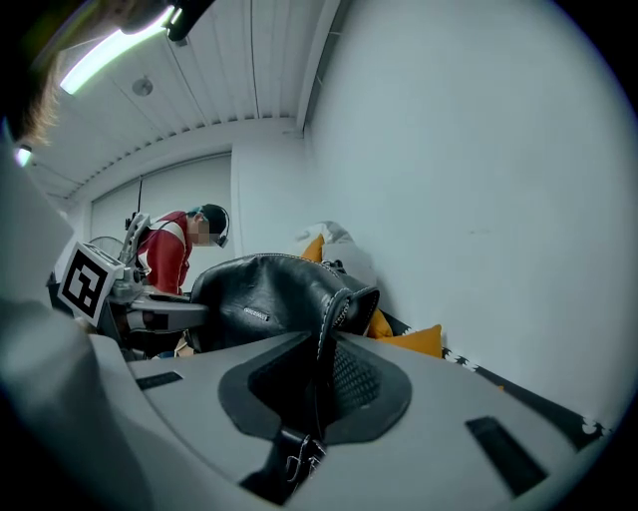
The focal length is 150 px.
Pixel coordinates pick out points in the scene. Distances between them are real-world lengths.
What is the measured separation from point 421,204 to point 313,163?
4.863 feet

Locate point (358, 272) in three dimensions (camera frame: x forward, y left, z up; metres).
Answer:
(0.522, -0.135, -0.057)

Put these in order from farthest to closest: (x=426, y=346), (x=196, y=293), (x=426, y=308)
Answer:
1. (x=426, y=308)
2. (x=426, y=346)
3. (x=196, y=293)

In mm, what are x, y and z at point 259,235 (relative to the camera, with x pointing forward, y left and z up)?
(1709, 715, 257)

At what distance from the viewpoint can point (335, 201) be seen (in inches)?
43.53

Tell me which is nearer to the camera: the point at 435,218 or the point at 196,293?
the point at 196,293

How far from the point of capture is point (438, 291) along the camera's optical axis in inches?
15.89

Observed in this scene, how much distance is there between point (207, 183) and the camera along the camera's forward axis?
1.653 m

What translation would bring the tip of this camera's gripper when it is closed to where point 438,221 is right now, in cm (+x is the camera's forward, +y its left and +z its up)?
(27.8, -36.6, 16.2)

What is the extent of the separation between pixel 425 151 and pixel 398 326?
0.674 meters

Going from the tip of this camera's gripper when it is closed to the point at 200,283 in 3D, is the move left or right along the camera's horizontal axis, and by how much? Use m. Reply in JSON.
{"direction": "left", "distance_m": 0.144}

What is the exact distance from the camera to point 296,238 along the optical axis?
3.005 ft

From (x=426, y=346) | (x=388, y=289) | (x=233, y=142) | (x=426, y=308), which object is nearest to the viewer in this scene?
(x=426, y=346)

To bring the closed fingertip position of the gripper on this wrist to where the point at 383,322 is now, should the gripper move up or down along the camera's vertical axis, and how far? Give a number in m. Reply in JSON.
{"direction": "down", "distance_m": 0.195}

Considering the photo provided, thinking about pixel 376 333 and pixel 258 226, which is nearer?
pixel 376 333

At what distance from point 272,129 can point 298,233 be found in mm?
1827

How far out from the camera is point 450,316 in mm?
358

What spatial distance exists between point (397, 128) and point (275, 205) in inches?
60.31

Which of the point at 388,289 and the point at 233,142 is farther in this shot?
the point at 233,142

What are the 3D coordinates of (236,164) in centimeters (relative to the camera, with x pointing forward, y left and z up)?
(160.5, 106.0, 118.0)

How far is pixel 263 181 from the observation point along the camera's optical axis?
1.686 meters

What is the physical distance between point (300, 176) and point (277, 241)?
0.867 m

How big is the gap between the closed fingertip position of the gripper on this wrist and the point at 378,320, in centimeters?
52.2

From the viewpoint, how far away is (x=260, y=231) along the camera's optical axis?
171.0cm

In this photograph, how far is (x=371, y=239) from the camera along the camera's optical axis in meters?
0.740

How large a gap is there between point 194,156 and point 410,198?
105.76 inches

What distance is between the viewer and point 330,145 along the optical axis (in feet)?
3.506
